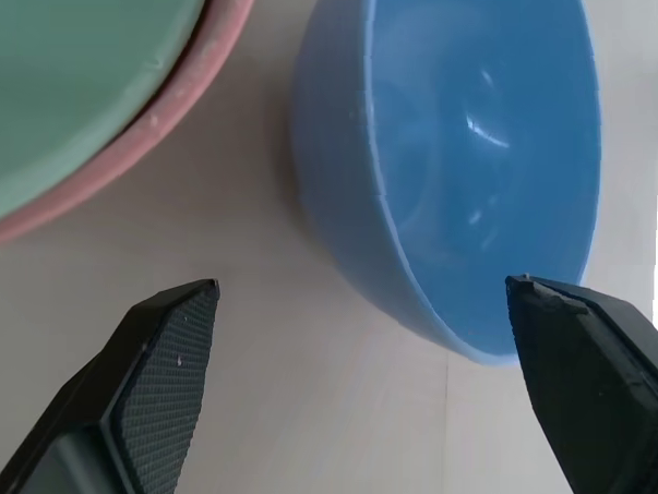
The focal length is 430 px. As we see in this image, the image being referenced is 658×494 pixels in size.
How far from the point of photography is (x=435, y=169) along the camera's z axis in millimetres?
189

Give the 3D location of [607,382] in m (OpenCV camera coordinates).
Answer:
(0.042, 0.021, 0.066)

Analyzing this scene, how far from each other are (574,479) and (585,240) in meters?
0.126

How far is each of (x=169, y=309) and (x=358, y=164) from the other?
0.149 ft

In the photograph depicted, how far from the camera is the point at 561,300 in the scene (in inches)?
3.10

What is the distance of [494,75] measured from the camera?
184 millimetres

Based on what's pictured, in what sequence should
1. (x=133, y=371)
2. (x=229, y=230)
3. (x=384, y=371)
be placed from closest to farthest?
(x=133, y=371)
(x=229, y=230)
(x=384, y=371)

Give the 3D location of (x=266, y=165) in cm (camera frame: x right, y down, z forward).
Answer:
(-2.0, -2.6, 13.7)

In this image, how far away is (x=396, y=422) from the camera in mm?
195

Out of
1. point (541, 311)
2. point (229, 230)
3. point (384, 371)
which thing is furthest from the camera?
point (384, 371)

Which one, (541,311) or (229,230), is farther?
(229,230)

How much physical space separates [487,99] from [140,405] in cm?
18.2

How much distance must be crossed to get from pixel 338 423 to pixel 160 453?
11.0 centimetres

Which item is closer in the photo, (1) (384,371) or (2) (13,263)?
(2) (13,263)

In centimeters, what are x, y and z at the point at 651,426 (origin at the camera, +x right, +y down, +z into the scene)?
(4.4, 2.4, 5.8)

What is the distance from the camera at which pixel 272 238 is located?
13.9 cm

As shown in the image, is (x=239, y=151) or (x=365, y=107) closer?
(x=365, y=107)

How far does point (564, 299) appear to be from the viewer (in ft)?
0.257

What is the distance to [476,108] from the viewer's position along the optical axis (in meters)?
0.189

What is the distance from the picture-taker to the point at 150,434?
2.57 inches

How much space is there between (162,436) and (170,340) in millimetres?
15

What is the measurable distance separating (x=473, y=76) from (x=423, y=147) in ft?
0.120

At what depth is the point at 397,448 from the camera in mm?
197
